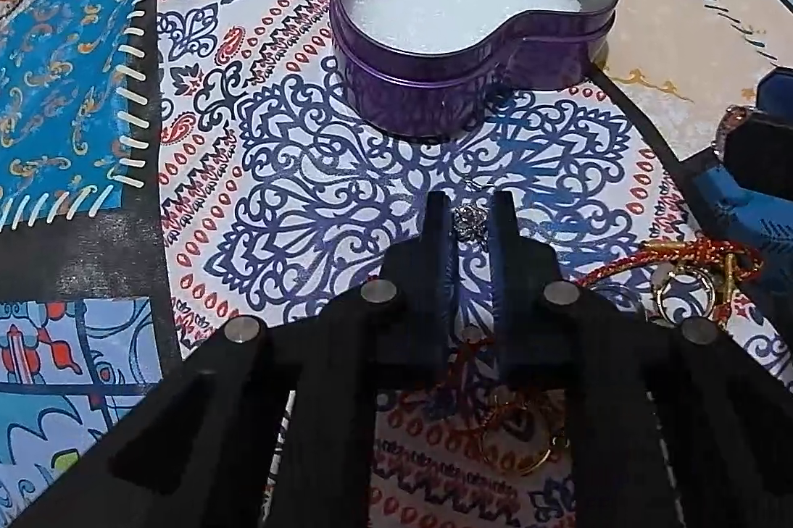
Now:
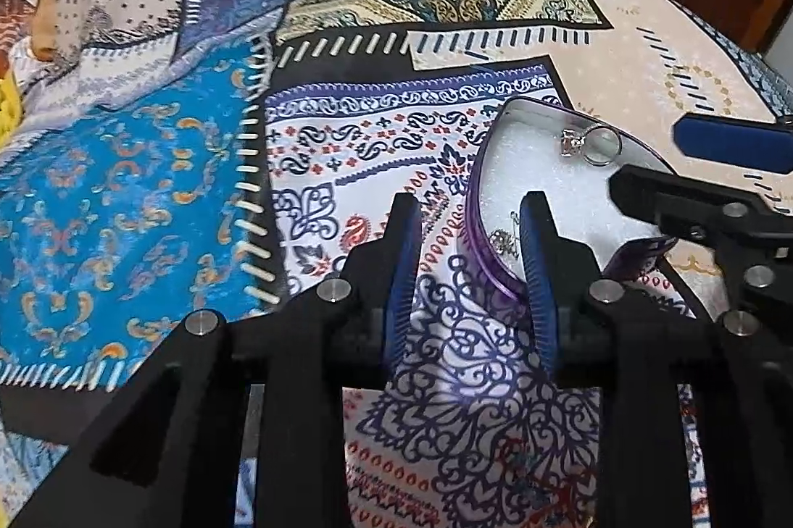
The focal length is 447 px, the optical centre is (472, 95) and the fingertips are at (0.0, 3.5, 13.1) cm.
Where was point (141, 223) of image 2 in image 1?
[46, 78]
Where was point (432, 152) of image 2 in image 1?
out of view
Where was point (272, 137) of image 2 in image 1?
out of view
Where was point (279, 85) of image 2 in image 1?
out of view
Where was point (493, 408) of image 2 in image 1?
[357, 238]
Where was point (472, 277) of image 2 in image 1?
[343, 77]
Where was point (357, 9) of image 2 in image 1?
out of view
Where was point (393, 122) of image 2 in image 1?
out of view
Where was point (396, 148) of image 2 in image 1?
out of view
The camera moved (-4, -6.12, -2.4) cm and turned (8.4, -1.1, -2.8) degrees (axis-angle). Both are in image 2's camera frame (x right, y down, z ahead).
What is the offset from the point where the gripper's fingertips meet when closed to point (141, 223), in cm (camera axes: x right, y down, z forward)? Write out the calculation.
Match in image 1: (46, 78)
Lens distortion: too large to triangulate
Depth ≈ 16.6 cm
Right of the camera ≈ -16.1 cm
Down from the camera ≈ 6.2 cm
Offset = (right, down, depth) - fingertips = (-16.1, 6.2, 16.6) - (0.0, 3.5, 13.1) = (-16.1, 2.7, 3.5) cm
Between the fingers? no
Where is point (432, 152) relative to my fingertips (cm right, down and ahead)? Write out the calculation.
Match in image 1: out of view, so can't triangulate
Depth ≈ 21.4 cm
Right of the camera = (x - centre x) × depth / focal length = (432 - 472) × 21.4 / 447 = -1.9 cm
Down from the camera = (y - centre y) × depth / focal length = (152 - 95) × 21.4 / 447 = 2.7 cm
Offset = (right, down, depth) - fingertips = (-1.9, 2.7, 21.4) - (0.0, 3.5, 13.1) = (-1.9, -0.8, 8.3) cm
Between the fingers? no
